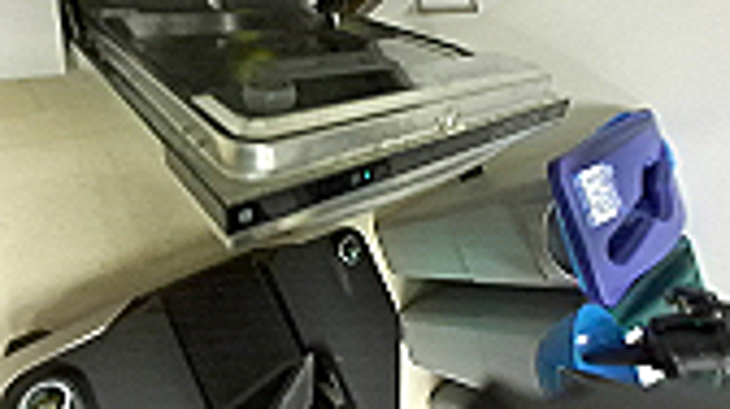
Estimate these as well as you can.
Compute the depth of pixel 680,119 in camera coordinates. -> 92 cm
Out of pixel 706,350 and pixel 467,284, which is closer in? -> Pixel 706,350
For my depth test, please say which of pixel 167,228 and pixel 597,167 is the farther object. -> Pixel 167,228
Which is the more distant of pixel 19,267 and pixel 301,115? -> Pixel 19,267
